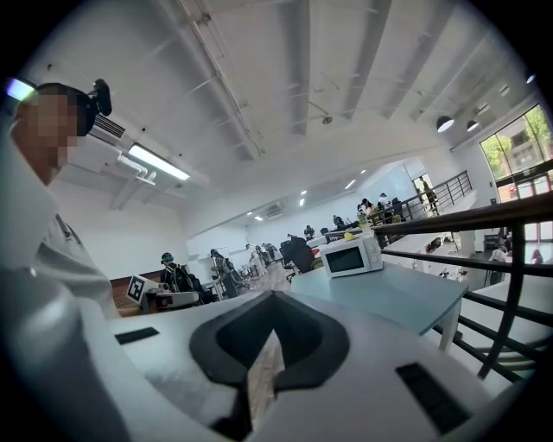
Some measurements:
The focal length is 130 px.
Guess how far the spot at x=170, y=222 is from the lens. Answer: 2.86 meters
Looking at this photo, what's the depth of the spot at x=306, y=173? Answer: 2.92 meters
Calculate the distance from the spot at x=187, y=164 to the spot at x=204, y=269. Answer: 2.86 meters
the depth at the spot at x=342, y=171? Answer: 2.85 meters
